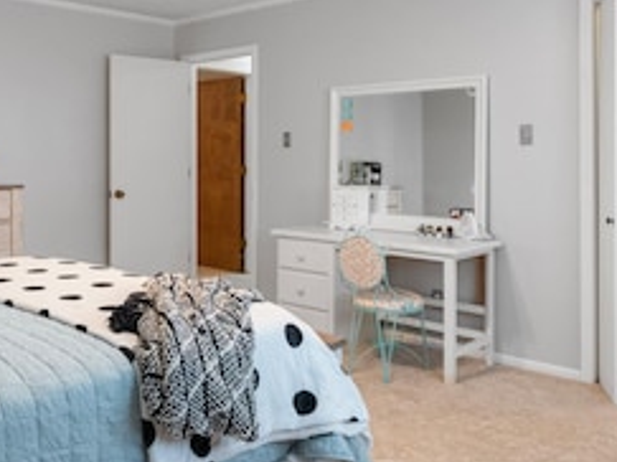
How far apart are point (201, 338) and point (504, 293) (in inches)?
114

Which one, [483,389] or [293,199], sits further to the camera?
[293,199]

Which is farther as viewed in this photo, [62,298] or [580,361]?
[580,361]

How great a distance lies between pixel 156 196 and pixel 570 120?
10.0 ft

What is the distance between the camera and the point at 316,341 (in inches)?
84.9

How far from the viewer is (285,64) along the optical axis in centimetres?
511

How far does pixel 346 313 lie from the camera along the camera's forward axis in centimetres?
469

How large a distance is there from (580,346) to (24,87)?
3.85 meters

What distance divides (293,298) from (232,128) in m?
2.25

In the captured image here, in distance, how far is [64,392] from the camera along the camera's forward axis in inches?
60.7

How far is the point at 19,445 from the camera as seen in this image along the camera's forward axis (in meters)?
1.43

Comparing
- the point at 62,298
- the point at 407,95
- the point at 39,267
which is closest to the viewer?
the point at 62,298

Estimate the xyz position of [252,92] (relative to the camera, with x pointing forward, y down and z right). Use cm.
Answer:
(534, -106, -44)

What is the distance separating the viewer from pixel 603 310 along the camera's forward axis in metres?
3.94

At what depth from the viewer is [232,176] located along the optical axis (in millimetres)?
6330

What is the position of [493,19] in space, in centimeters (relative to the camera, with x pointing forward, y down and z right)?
(415, -122, 103)

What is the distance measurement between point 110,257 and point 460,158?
2689 mm

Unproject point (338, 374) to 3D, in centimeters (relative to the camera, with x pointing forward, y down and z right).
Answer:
(218, 41, 7)

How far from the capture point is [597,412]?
3.60 metres

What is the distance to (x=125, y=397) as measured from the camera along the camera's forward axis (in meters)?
1.65

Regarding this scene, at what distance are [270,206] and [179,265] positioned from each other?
98 cm

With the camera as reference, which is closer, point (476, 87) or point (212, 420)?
point (212, 420)

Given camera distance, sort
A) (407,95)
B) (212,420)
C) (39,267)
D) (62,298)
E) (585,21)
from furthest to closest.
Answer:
(407,95), (585,21), (39,267), (62,298), (212,420)
